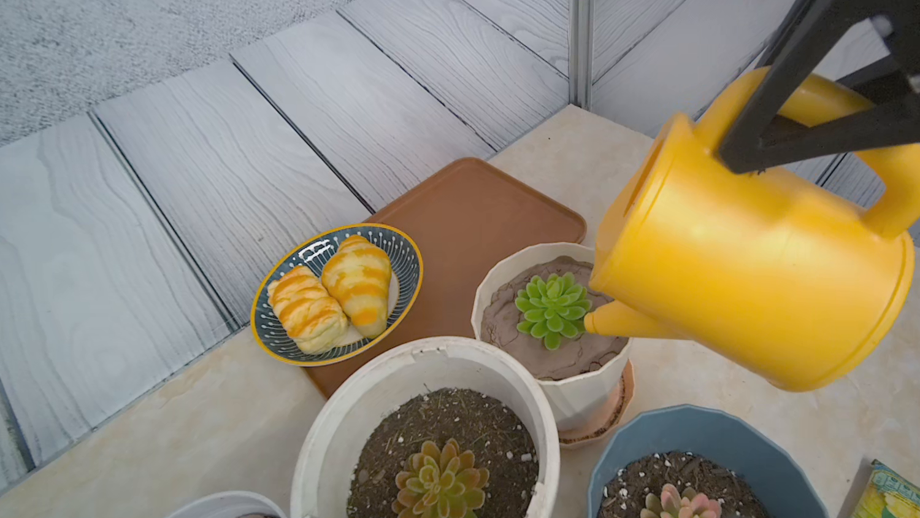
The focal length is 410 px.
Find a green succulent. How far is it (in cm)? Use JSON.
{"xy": [551, 303], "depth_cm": 33.0}
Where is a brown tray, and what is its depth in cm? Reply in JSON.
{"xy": [473, 208], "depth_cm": 59.8}
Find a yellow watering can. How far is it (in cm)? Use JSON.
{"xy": [759, 283], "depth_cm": 17.9}
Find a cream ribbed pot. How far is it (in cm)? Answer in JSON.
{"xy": [575, 399], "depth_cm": 32.0}
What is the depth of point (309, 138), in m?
0.493
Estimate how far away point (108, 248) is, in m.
0.404
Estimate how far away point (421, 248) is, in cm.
55.8
